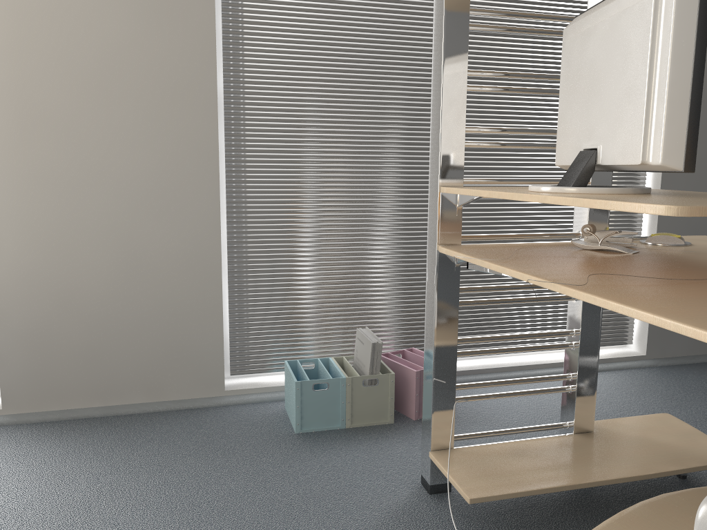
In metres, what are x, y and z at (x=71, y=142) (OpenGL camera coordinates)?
(-1.00, 0.43, -2.16)

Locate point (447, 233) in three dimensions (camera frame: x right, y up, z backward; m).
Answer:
(0.26, 0.09, -1.66)

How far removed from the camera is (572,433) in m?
1.88

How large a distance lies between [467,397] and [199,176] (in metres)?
1.26

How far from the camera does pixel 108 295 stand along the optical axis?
227 centimetres

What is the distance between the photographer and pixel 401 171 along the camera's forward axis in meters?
2.57

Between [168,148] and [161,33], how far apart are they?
0.40m

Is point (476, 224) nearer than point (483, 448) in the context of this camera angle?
No

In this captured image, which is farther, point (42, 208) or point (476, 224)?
point (476, 224)

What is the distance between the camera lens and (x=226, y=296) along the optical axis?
2.53 metres

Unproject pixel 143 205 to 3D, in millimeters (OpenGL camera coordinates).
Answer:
(-776, 218, -2259)

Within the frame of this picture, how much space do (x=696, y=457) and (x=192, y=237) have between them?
5.94 ft

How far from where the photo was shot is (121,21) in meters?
2.15

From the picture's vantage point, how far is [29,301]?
221cm

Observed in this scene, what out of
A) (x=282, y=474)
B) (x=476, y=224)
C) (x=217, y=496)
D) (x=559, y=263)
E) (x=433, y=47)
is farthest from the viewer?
(x=476, y=224)

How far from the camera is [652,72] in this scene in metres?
1.08

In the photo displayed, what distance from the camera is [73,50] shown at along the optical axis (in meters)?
2.12

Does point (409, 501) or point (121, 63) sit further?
point (121, 63)

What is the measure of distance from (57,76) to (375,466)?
1.70m

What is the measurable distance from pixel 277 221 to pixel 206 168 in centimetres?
35

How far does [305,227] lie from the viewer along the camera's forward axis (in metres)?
2.50

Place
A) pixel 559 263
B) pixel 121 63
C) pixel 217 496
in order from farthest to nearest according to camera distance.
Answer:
pixel 121 63 → pixel 217 496 → pixel 559 263

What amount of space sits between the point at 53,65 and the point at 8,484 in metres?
1.37
